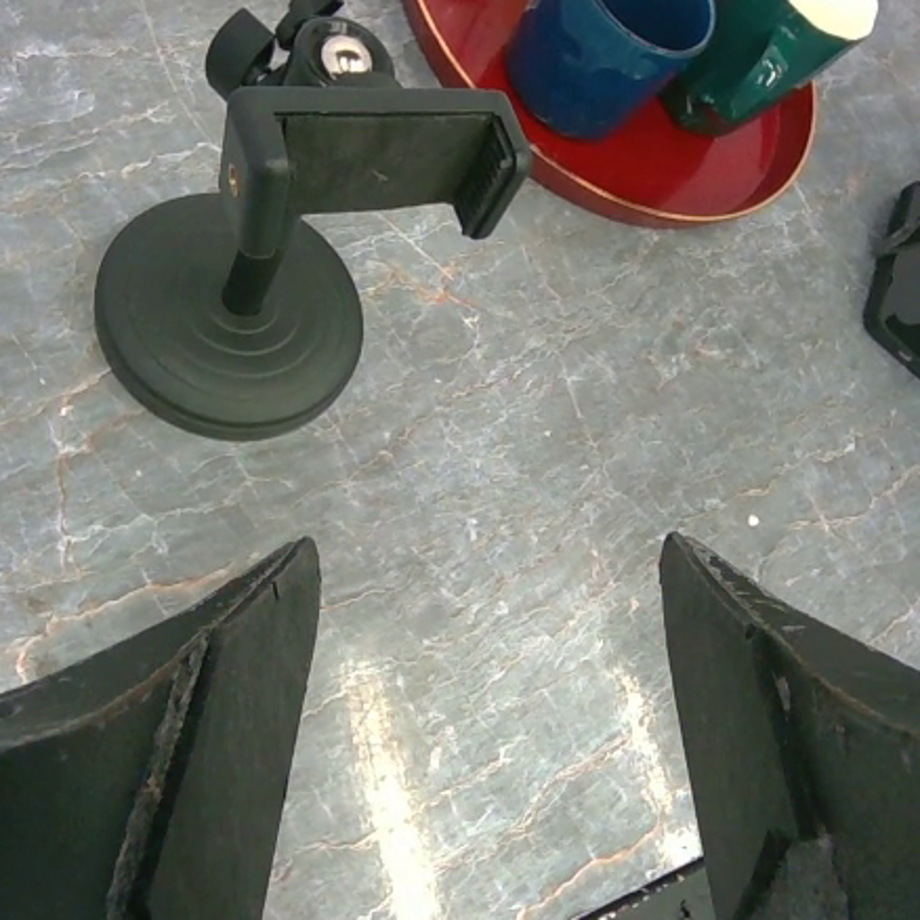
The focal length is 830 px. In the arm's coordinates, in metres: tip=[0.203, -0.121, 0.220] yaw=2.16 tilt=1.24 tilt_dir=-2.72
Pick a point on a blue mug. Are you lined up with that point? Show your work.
Blue mug: pixel (601, 61)
Spot straight below the gripper: (273, 653)
Gap right in the image ≈ 0.128 m
Gap up in the image ≈ 0.290 m
Image right, in the arm's axes = (cos(yaw), sin(yaw)) = (cos(2.16), sin(2.16)) = (-0.556, 0.831)
Image up, in the arm's axes = (-sin(yaw), cos(yaw)) = (-0.831, -0.556)
Move = gap right * image right + gap up * image up = 0.128 * (-0.556, 0.831) + 0.290 * (-0.831, -0.556) = (-0.312, -0.055) m
Target = tip + move = (0.203, -0.121) + (-0.312, -0.055) = (-0.109, -0.176) m
Length of the move = sqrt((-0.312)^2 + (-0.055)^2) = 0.317 m
Lined up (within 0.02 m)? 0.317 >= 0.02, so no
